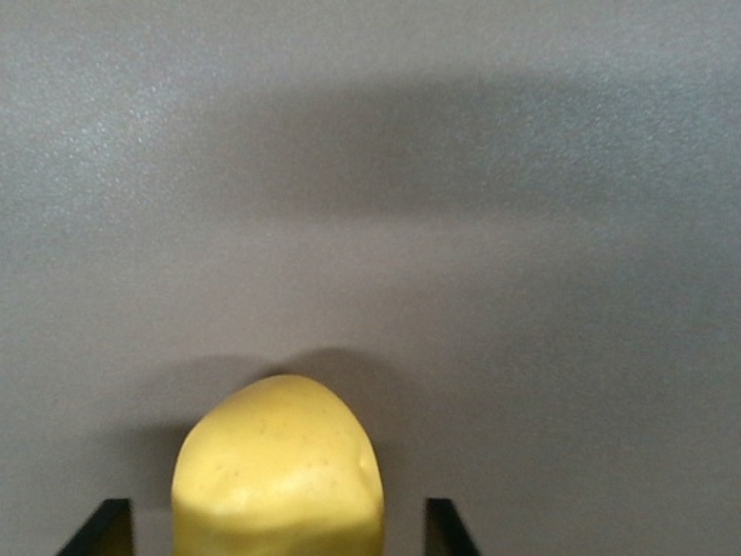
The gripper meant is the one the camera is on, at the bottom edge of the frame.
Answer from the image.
Question: how far is the potato seen at (277, 532) off the gripper line vertically in the hand cam
Answer: 2.0 centimetres up

